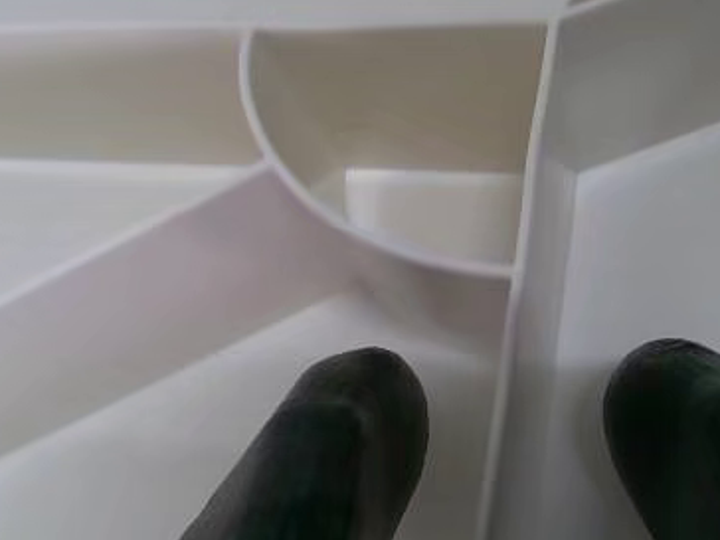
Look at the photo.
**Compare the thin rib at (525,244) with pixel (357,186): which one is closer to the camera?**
thin rib at (525,244)

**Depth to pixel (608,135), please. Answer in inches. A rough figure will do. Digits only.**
5

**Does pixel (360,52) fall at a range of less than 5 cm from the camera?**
Nope.

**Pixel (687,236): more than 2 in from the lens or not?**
Yep.

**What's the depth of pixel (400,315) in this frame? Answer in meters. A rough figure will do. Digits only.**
0.11

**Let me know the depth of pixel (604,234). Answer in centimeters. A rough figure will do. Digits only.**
12

